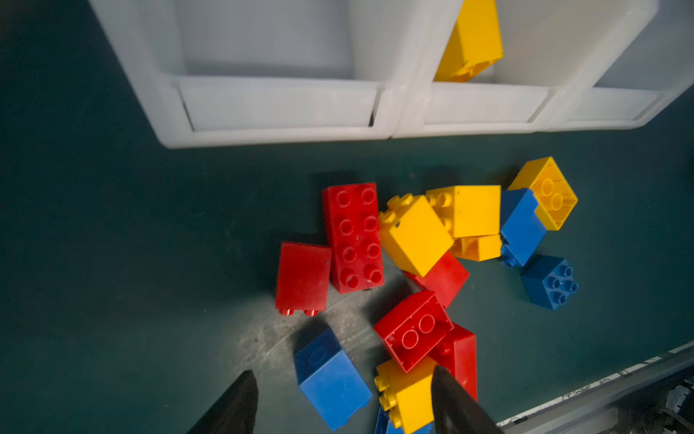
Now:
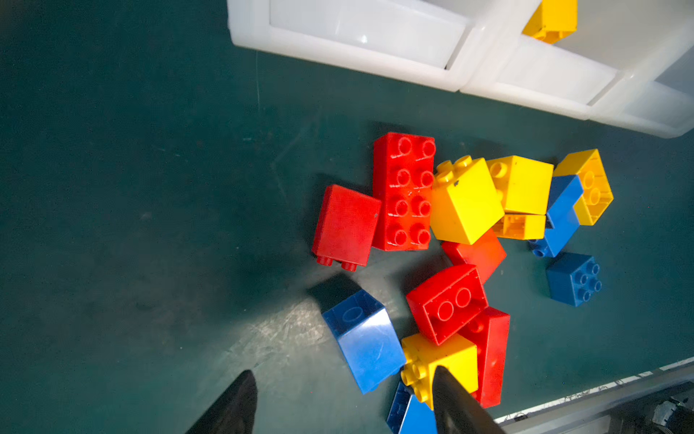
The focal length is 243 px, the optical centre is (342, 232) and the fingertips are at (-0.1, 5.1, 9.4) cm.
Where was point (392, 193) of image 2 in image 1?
[339, 242]
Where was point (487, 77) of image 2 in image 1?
[412, 123]
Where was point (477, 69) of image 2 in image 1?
[400, 120]
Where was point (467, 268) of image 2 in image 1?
[427, 295]
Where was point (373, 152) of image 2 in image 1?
[322, 201]
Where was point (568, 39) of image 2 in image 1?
[500, 64]
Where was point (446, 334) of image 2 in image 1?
[413, 361]
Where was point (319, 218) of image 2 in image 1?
[277, 273]
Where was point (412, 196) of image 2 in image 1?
[359, 241]
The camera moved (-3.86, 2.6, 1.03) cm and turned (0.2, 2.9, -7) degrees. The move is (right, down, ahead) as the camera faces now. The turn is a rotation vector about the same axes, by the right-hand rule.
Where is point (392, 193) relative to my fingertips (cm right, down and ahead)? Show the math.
Match in image 1: (339, 242)
Lens distortion: small
Corrected for the turn = (339, 242) rotated by (-0.2, -2.9, 7) degrees = (325, 242)
Shift in x = 325 - 392 = -67 px
Pixels from centre = 325 - 342 = -17 px
Depth = (focal length · move right - pixels from centre · move ahead) / shift = (243 · (-3.86) - (-17) · 1.03) / (-67) = (-937.98 - (-17.51)) / (-67) = -920.47 / (-67) = 13.7 cm
Right of the camera ≈ 2.8 cm
Down from the camera ≈ -2.0 cm
Offset = (right, down, depth) - fingertips = (2.8, -2.0, 13.7) - (-0.1, 5.1, 9.4) = (2.9, -7.1, 4.3) cm
Between the fingers? no
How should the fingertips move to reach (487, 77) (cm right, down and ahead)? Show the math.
Match in image 1: (412, 123)
Lens distortion: small
Corrected for the turn = (412, 123) rotated by (-0.2, -2.9, 7) degrees = (411, 134)
Shift in x = 411 - 487 = -76 px
Pixels from centre = 411 - 342 = 69 px
Depth = (focal length · move right - pixels from centre · move ahead) / shift = (243 · (-3.86) - 69 · 1.03) / (-76) = (-937.98 - 71.07) / (-76) = -1009.05 / (-76) = 13.3 cm
Right of the camera ≈ 7.9 cm
Down from the camera ≈ -7.9 cm
Offset = (right, down, depth) - fingertips = (7.9, -7.9, 13.3) - (-0.1, 5.1, 9.4) = (8.0, -13.0, 3.9) cm
Between the fingers? no
